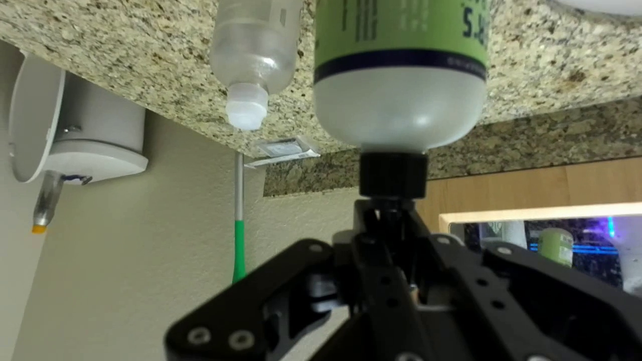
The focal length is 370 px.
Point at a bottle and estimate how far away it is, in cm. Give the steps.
Position in the image: (253, 51)
Edges: (209, 58), (295, 67)
Apparent size = √((295 − 209)² + (67 − 58)²) = 86 px
Physical size ≈ 5.6 cm
Distance from the camera = focal length × physical size ÷ apparent size = 370 × 5.6 ÷ 86 = 24.1 cm
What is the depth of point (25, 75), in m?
1.121
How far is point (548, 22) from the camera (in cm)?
35.8
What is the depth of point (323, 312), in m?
0.123
